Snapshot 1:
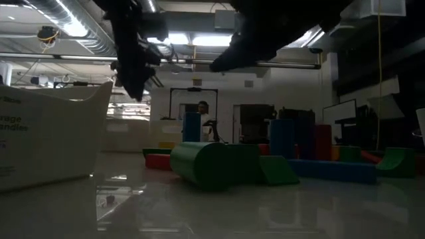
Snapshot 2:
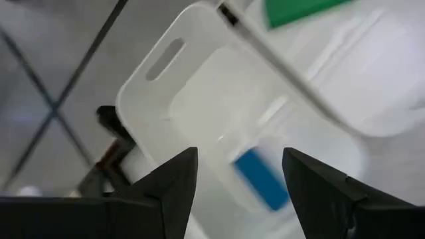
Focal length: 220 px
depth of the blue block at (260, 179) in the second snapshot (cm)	22.9
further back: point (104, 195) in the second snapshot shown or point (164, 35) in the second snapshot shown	point (104, 195) in the second snapshot shown
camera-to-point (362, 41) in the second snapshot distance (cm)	20.8
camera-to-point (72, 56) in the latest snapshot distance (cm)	157.1
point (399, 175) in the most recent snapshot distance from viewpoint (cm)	19.6
